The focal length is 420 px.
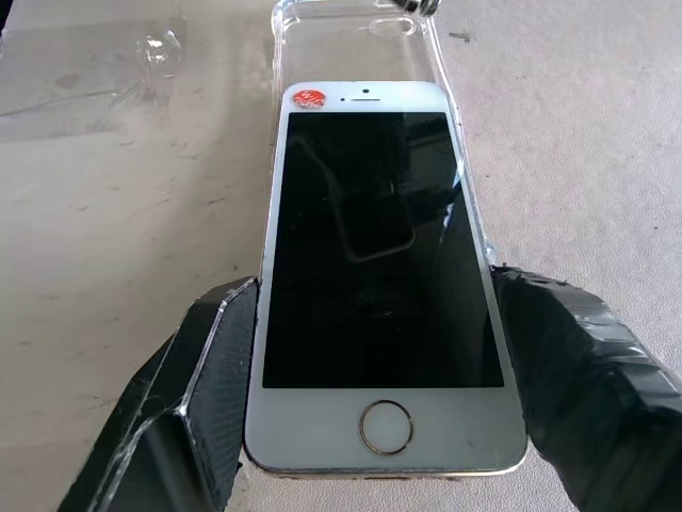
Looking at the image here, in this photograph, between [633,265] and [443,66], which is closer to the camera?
[633,265]

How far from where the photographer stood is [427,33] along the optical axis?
0.170m

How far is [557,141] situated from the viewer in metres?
0.147

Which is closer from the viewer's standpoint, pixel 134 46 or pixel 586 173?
pixel 586 173

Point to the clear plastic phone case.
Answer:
[351,31]

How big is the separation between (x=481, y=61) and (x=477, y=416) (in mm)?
137

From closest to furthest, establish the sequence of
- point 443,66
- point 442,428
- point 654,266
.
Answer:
point 442,428 < point 654,266 < point 443,66

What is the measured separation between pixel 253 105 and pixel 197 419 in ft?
0.401

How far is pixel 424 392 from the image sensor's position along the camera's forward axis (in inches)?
3.38

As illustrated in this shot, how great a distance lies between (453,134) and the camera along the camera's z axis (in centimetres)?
13.3

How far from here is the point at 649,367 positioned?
2.37 inches

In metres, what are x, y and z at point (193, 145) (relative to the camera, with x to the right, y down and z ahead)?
(-0.049, -0.038, 0.147)

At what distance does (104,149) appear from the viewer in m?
0.146

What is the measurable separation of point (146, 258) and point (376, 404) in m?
0.084

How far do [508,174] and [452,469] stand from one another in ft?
0.321

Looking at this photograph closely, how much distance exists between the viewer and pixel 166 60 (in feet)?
0.540

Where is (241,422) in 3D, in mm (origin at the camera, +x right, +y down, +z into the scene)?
(-18, 33, 82)

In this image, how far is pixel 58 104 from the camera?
15.6 centimetres
